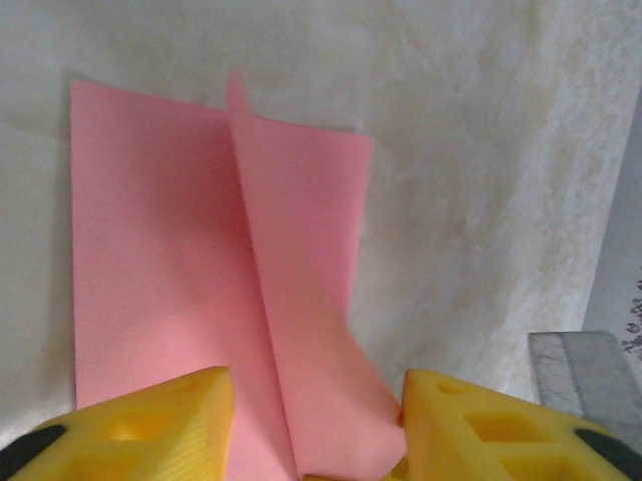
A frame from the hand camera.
### Tell me how the hand must move, in its own frame, to be at the sheet at pixel x=171, y=251.
a. left: 4 centimetres, down: 2 centimetres, forward: 3 centimetres
b. right: 4 centimetres, up: 2 centimetres, forward: 3 centimetres
c. right: 4 centimetres, down: 2 centimetres, forward: 3 centimetres
d. left: 4 centimetres, up: 2 centimetres, forward: 3 centimetres
d

